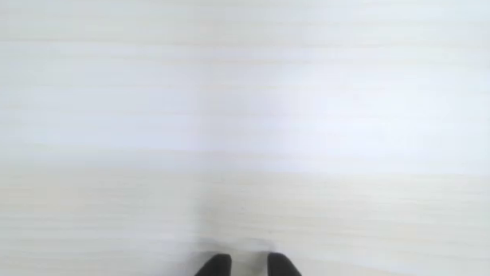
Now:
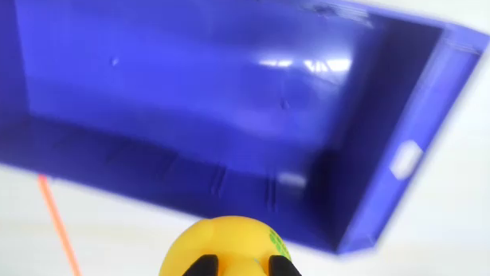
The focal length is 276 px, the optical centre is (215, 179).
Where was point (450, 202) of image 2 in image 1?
[181, 80]
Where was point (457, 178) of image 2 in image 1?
[184, 42]
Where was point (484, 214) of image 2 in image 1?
[234, 99]
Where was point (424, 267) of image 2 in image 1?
[163, 191]
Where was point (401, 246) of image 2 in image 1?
[125, 155]
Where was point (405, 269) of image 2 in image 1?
[137, 195]
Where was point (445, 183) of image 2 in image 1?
[169, 51]
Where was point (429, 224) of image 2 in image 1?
[158, 117]
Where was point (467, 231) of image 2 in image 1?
[214, 128]
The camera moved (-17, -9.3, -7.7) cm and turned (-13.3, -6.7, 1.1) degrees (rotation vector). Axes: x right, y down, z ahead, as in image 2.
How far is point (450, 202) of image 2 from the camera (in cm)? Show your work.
In image 1: (181, 80)
Lens distortion: small
With the camera's turn undone = (181, 80) rotated by (13.3, 6.7, -1.1) degrees = (209, 1)
Disparity in x = 209 - 450 = -241 px
Pixels from centre = 209 - 215 = -6 px
Depth = (focal length * move right - pixels from centre * move ahead) / disparity = (276 * (-17) - (-6) * (-7.7)) / (-241) = (-4692 - 46.2) / (-241) = -4738.2 / (-241) = 19.7 cm
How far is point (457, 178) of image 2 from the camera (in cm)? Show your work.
In image 1: (184, 42)
Lens distortion: small
With the camera's turn undone = (184, 42) rotated by (13.3, 6.7, -1.1) degrees = (210, -48)
Disparity in x = 210 - 457 = -247 px
Pixels from centre = 210 - 215 = -5 px
Depth = (focal length * move right - pixels from centre * move ahead) / disparity = (276 * (-17) - (-5) * (-7.7)) / (-247) = (-4692 - 38.5) / (-247) = -4730.5 / (-247) = 19.2 cm
